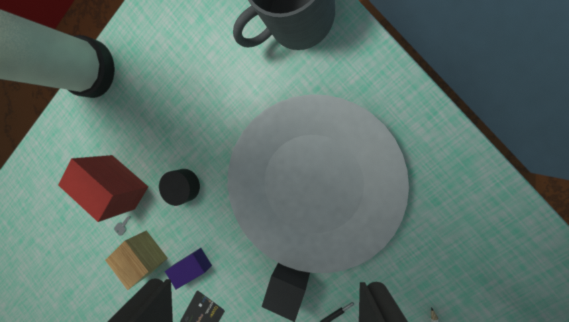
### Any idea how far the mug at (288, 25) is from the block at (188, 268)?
0.342 meters.

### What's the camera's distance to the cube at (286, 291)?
0.307 meters.

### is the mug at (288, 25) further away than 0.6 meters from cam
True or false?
False.

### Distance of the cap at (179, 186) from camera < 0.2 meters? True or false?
False.

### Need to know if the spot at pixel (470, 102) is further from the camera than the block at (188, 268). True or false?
True.

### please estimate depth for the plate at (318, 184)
0.327 meters.

